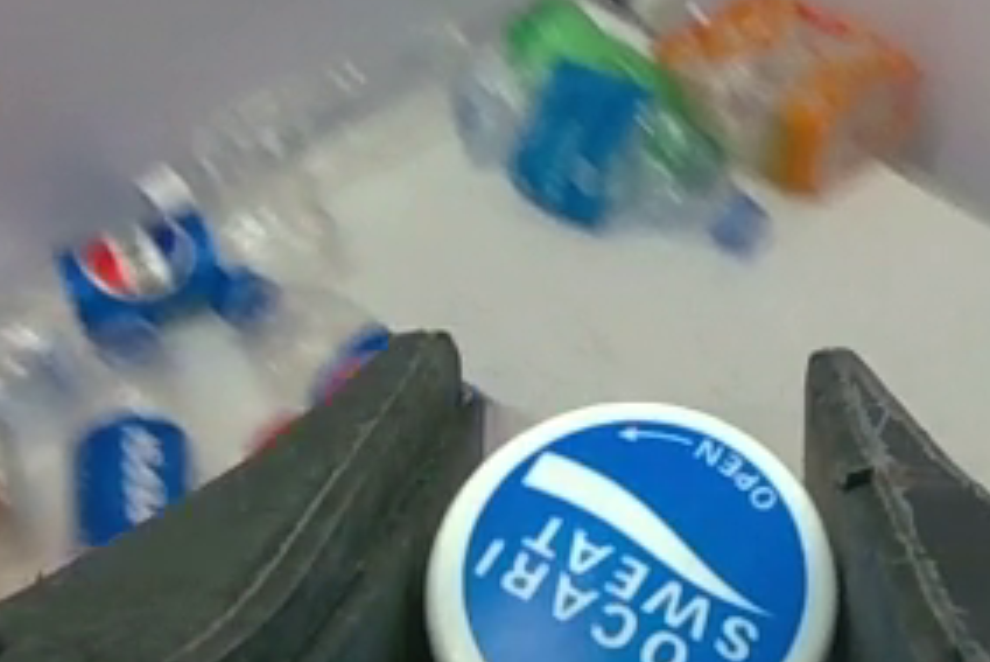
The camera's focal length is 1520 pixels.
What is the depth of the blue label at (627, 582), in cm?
10.4
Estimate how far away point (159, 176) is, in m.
0.86
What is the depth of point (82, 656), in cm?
7.3
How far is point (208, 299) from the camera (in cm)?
80.2
